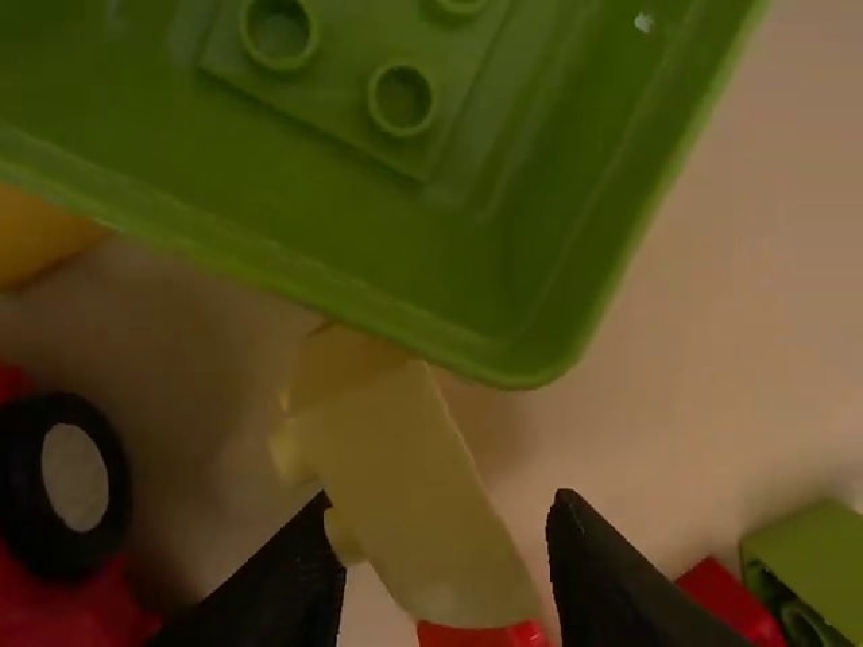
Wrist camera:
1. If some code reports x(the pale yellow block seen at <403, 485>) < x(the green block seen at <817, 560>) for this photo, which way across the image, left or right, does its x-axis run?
Right.
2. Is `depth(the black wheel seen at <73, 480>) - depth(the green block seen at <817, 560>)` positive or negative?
Negative.
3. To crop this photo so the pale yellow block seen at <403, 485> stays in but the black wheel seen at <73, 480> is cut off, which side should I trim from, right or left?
Left.
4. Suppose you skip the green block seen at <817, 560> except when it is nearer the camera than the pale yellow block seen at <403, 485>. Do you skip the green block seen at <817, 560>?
Yes.
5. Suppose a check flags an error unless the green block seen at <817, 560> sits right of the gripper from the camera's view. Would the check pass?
Yes.
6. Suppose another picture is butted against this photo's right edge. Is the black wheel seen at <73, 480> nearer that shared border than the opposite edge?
No.
